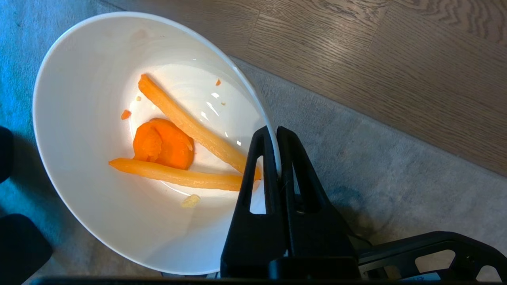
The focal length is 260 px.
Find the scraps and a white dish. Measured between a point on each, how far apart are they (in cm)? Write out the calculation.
Scraps: pixel (162, 144), depth: about 14.6 cm
White dish: pixel (87, 178), depth: about 13.8 cm
Difference across the image: about 4.3 cm
Depth difference = 14.6 - 13.8 = 0.8 cm
Straight-line distance = sqrt(difference across the image^2 + depth difference^2) = sqrt(4.3^2 + 0.8^2) = 4.4 cm
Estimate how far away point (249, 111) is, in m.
0.13
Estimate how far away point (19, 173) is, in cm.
102.6
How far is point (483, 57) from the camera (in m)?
0.61
